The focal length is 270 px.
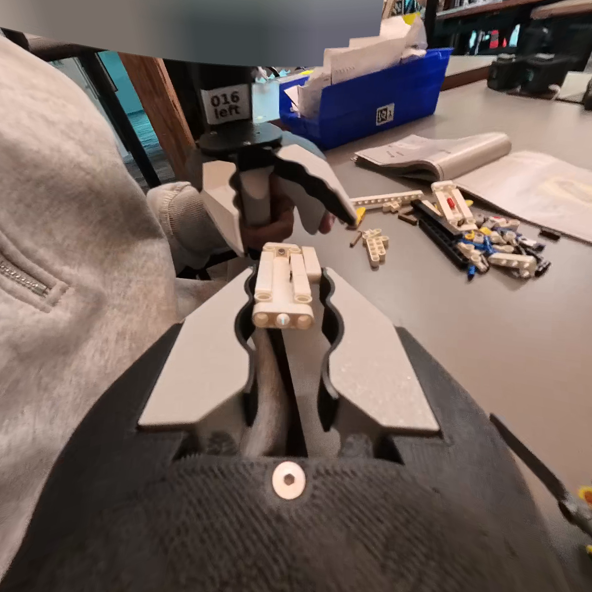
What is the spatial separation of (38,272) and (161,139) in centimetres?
189.3

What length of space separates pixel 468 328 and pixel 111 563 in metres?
0.224

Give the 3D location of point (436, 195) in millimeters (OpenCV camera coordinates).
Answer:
(160, -115, 312)

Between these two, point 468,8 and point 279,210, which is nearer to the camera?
point 279,210

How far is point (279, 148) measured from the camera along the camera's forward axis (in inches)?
8.96

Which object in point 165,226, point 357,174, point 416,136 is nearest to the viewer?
point 165,226

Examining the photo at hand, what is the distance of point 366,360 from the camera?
80mm

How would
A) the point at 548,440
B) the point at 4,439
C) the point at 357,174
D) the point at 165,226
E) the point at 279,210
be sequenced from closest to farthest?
the point at 4,439, the point at 548,440, the point at 279,210, the point at 165,226, the point at 357,174

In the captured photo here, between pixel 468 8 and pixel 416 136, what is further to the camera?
pixel 468 8

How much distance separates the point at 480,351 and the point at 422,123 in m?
0.551

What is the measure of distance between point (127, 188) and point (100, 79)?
0.431 m

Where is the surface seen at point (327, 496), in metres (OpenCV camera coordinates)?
(0.005, 0.035, 0.048)

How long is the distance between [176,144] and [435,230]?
185.9 cm

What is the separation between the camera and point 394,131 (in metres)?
0.549

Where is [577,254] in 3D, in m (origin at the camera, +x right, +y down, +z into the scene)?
(0.238, -0.036, 0.234)

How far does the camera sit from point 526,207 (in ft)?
0.937

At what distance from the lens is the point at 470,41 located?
236.5 cm

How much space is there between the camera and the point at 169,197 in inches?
12.28

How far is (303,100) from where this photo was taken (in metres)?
0.519

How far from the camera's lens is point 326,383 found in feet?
0.241

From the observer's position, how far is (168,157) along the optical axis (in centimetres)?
170.2

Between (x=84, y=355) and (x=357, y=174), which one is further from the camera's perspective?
(x=357, y=174)

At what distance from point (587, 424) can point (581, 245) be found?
172mm
